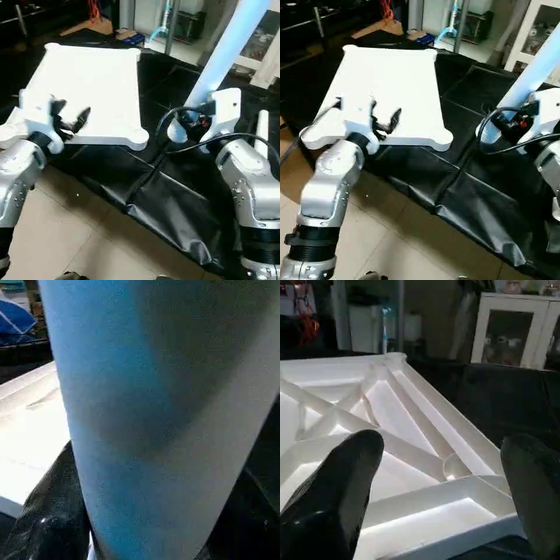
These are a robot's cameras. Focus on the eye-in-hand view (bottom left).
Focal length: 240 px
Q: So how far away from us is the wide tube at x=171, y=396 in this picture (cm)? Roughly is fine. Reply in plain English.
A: Measured from the camera, the wide tube at x=171, y=396 is 5 cm away.
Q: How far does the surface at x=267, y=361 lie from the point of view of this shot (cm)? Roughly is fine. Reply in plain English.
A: The range from the camera to the surface at x=267, y=361 is 5 cm.
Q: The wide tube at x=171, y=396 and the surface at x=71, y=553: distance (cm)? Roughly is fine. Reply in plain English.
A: The vector from the wide tube at x=171, y=396 to the surface at x=71, y=553 has a length of 5 cm.
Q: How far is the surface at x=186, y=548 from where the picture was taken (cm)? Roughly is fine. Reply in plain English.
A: The surface at x=186, y=548 has a depth from the camera of 7 cm.
